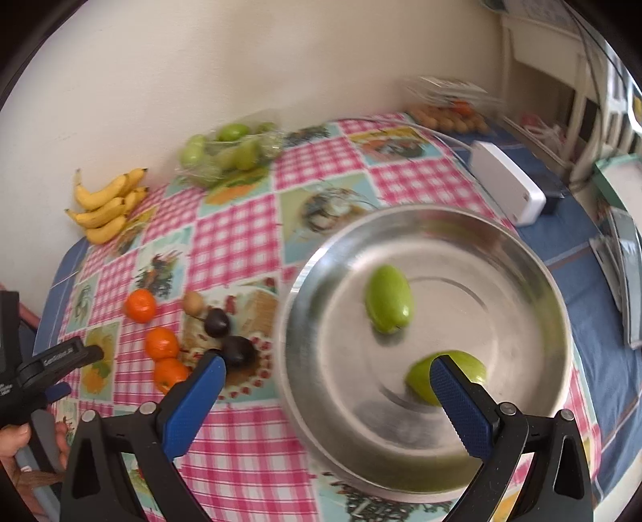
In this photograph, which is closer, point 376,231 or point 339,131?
point 376,231

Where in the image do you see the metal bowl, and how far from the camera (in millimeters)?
[521,257], 167 millimeters

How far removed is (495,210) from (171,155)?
1.914ft

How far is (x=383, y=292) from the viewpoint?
17.9cm

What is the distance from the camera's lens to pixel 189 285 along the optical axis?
0.258m

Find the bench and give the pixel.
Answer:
[581,264]

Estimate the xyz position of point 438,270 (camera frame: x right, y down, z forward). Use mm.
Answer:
(103, -11, 208)

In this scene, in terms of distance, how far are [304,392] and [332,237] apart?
0.126 metres

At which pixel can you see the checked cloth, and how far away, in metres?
(240, 453), 0.157 metres

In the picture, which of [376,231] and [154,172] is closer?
[376,231]

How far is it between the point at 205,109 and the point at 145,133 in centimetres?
14.5

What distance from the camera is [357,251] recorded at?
218mm

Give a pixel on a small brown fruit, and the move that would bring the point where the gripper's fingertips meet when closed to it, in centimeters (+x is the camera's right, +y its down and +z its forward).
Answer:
(192,301), offset (-13.3, -1.7, 9.1)

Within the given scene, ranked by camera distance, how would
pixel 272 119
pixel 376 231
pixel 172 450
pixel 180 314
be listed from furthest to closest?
pixel 272 119
pixel 180 314
pixel 376 231
pixel 172 450

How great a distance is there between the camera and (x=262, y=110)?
37.6 centimetres

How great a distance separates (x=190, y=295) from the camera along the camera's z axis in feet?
0.728

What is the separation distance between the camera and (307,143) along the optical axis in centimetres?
37.8

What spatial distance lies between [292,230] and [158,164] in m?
0.408

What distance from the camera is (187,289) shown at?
255 mm

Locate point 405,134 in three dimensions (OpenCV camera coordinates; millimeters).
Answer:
(133, -249, 345)

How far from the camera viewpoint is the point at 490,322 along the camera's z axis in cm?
17.4

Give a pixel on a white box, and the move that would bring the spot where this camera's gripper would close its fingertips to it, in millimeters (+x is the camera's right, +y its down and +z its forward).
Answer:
[507, 188], offset (206, -143, 80)
